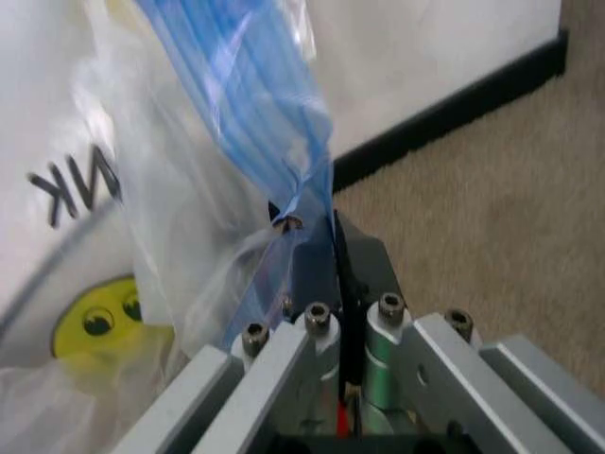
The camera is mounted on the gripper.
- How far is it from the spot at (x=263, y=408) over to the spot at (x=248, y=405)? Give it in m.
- 0.003 m
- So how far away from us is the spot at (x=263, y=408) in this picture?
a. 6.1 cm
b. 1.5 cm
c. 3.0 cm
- a
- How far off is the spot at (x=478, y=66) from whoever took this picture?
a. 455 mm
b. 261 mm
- a
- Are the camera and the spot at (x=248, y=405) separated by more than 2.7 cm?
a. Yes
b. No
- a
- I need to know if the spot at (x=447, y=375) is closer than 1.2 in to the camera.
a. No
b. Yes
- a
